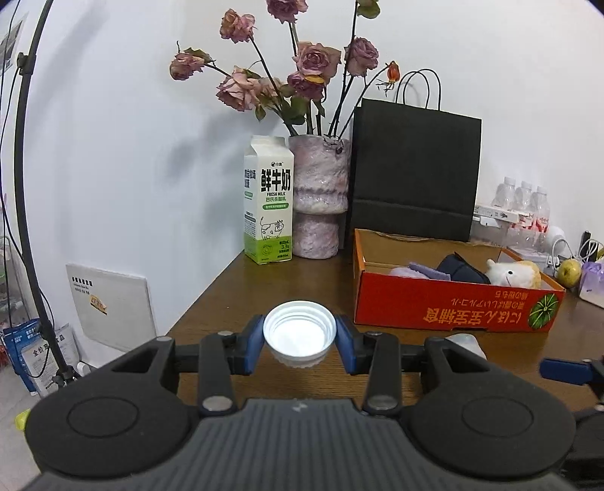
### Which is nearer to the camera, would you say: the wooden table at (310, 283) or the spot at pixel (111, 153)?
The wooden table at (310, 283).

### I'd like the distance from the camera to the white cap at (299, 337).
13.1 cm.

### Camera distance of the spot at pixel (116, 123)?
64.1 cm.

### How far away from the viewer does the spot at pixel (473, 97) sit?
52.5 cm.

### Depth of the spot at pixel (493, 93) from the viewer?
50.9 cm.

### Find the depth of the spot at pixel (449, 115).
45.4 cm.

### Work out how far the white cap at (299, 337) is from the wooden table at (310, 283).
32.7 cm.

